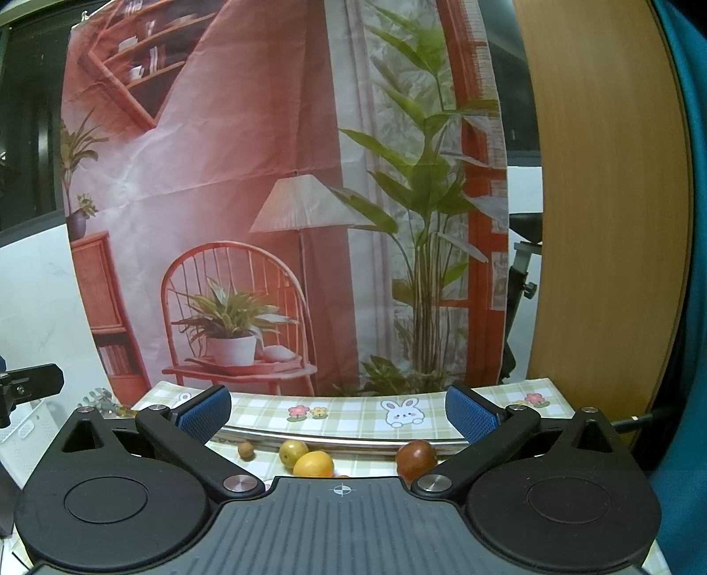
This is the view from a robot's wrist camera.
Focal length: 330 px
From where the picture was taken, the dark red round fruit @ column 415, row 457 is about 40.4cm away.
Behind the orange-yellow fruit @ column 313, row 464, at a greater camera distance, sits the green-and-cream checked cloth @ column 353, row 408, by 19.1cm.
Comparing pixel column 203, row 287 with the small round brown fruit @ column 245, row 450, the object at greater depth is pixel column 203, row 287.
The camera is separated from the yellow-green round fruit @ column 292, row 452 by 45.8cm.
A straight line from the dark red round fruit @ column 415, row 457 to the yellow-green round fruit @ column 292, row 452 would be 18.1cm long.
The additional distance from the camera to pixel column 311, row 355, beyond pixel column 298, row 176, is 15.8cm.
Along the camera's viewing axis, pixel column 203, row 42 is 56.3cm out.
